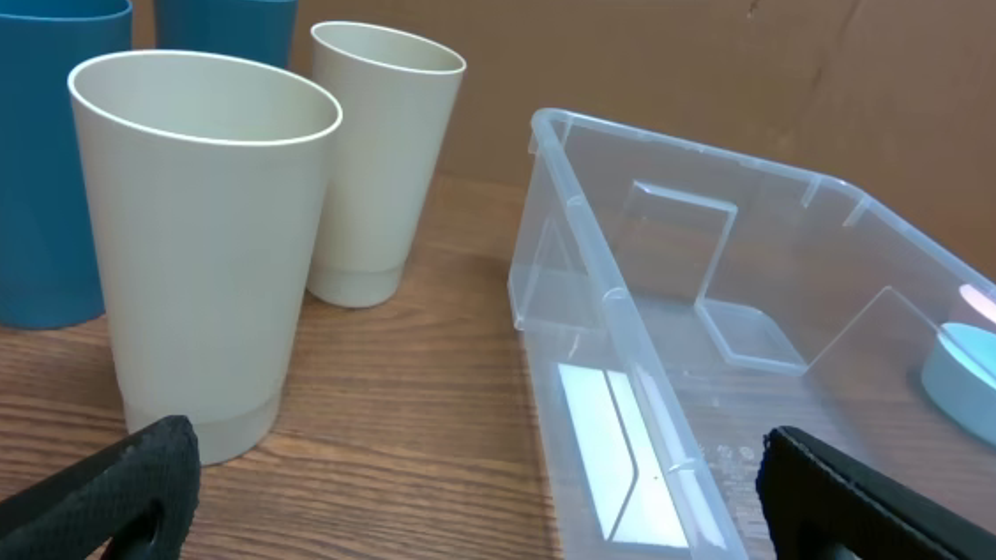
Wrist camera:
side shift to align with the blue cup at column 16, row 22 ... 182 mm to the left
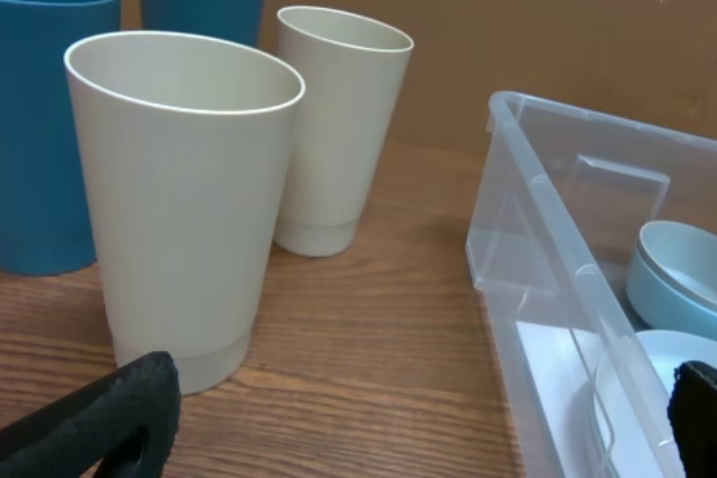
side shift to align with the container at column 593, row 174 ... 143 mm to the right
